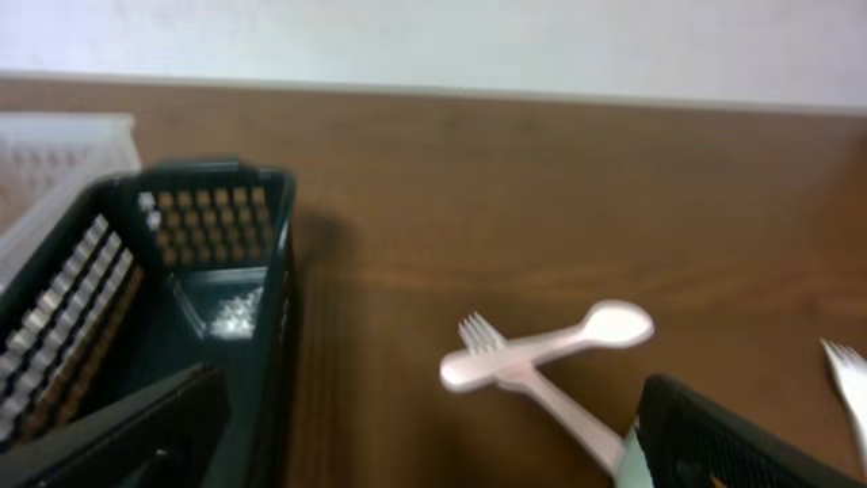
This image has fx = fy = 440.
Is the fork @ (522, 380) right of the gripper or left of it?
right
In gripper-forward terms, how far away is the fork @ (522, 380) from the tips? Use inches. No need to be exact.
approx. 6 in
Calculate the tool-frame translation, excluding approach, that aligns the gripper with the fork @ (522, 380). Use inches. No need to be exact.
right: 2 in / down: 5 in
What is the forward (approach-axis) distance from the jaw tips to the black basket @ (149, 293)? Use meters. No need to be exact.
approx. 0.20 m
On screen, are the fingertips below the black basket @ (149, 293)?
yes
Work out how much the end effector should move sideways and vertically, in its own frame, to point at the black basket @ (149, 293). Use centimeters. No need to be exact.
left: 20 cm / down: 9 cm
